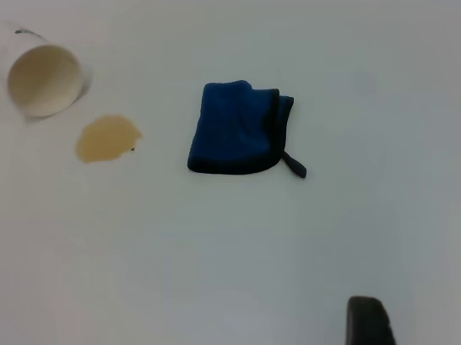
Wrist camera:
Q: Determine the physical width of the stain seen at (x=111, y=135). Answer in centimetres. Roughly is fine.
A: I'd say 7 centimetres.
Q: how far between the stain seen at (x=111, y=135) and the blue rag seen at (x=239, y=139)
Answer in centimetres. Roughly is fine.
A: It comes to 15 centimetres.
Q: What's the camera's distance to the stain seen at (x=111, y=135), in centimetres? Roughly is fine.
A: The stain seen at (x=111, y=135) sits about 60 centimetres away.
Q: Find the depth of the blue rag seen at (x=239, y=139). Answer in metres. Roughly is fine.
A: Estimated at 0.58 metres.
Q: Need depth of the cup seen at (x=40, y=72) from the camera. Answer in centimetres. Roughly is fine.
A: Looks like 61 centimetres.
